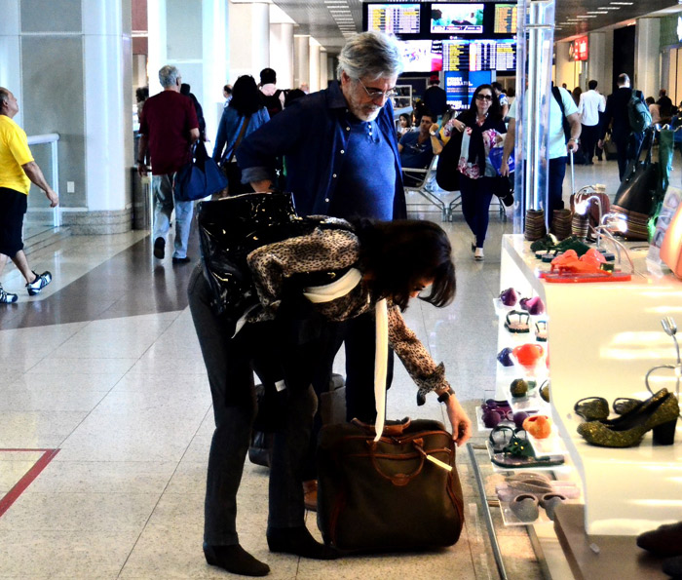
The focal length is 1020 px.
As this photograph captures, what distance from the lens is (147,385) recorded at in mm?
4988

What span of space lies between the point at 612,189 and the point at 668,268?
13789mm

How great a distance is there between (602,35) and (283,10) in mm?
17235

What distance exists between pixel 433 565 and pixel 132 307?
170 inches

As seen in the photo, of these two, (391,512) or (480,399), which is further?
(480,399)

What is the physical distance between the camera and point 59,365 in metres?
5.38

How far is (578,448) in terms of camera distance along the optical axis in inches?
95.1

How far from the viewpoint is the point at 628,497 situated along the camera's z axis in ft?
7.69

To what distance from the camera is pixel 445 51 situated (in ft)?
53.4

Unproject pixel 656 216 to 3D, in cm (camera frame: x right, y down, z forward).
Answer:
(103, -24, 333)

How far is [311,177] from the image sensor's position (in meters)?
3.56

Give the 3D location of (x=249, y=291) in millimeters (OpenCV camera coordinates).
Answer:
(-236, 5, 2646)

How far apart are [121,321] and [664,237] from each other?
4327 mm

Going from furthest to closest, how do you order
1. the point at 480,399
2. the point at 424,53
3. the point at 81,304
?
the point at 424,53 > the point at 81,304 > the point at 480,399

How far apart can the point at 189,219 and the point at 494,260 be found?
268 cm

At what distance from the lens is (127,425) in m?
4.36

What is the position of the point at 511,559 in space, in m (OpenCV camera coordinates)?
(0.51, 0.80, 3.04)

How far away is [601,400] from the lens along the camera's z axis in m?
2.52

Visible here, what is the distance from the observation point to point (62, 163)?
35.1ft

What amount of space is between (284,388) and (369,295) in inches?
17.1

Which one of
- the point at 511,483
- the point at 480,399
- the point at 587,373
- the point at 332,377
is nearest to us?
the point at 587,373

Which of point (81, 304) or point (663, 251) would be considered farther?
point (81, 304)

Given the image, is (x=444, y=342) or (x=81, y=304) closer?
(x=444, y=342)
